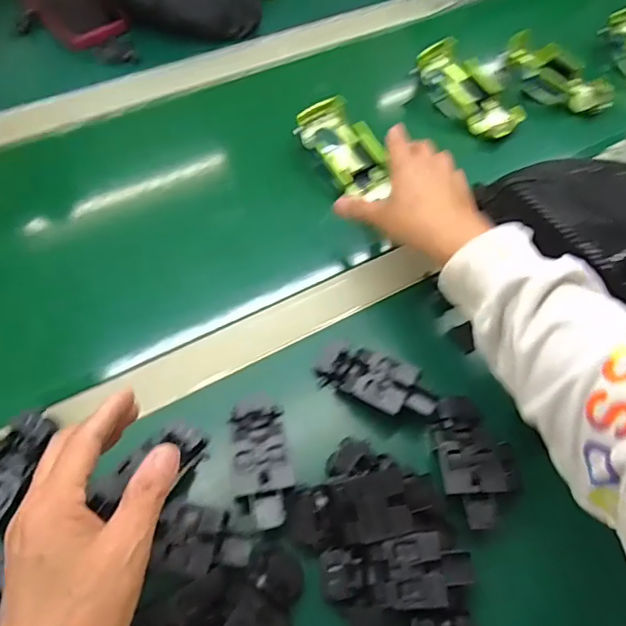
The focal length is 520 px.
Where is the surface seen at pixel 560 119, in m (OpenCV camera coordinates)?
(0.292, -0.228, 0.613)

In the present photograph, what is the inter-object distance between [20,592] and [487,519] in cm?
28.4

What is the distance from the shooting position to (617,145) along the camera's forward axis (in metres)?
0.594

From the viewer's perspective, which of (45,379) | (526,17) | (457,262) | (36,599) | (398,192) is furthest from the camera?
(526,17)

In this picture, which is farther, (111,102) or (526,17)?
(526,17)

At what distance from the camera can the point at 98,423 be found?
281 mm

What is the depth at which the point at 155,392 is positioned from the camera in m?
0.435

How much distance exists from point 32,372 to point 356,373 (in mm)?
463

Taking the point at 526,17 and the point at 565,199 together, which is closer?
the point at 565,199

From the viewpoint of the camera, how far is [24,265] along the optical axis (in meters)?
0.672

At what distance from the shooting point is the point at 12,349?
64.8cm

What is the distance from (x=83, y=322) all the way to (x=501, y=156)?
22.76 inches

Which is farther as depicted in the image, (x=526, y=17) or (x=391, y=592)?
(x=526, y=17)

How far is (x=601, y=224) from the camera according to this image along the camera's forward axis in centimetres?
45.1

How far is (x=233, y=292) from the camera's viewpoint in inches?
33.15

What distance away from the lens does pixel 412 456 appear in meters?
0.418

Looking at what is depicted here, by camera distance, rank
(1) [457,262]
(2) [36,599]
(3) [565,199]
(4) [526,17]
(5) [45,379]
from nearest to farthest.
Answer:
(2) [36,599], (1) [457,262], (3) [565,199], (5) [45,379], (4) [526,17]

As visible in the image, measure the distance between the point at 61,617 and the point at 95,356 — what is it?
1.806 ft

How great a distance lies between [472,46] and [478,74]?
789 millimetres

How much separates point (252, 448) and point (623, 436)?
234mm

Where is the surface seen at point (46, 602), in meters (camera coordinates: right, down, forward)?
(-0.114, 0.124, 0.222)

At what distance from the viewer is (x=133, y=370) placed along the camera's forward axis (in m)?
0.429

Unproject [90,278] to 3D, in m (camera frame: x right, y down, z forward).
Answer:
(-0.313, -0.049, 0.731)
